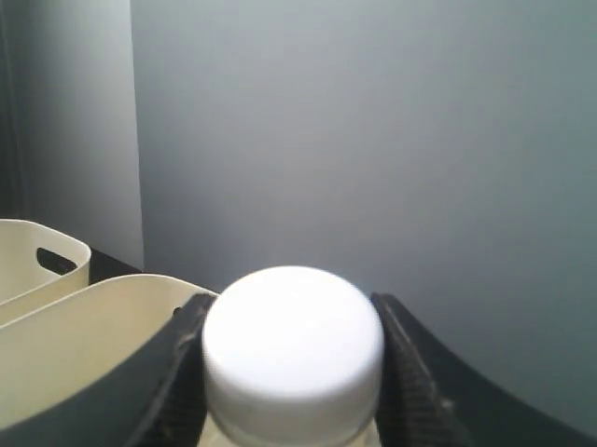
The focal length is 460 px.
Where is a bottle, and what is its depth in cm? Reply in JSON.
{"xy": [293, 334], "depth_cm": 9.2}
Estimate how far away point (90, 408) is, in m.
0.07
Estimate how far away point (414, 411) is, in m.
0.08
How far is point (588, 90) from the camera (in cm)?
52.5
